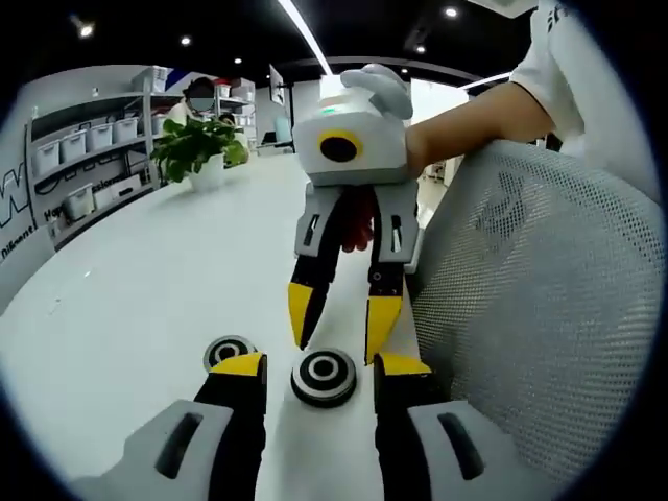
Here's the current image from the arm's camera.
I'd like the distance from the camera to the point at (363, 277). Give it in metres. 0.250
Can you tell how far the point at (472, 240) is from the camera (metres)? 0.182
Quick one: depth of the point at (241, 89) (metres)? 3.142
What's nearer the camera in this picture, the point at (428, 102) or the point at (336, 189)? point at (336, 189)
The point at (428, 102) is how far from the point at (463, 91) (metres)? 1.235
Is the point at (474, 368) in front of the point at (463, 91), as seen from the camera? Yes.
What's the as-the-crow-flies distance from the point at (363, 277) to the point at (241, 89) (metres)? 4.682
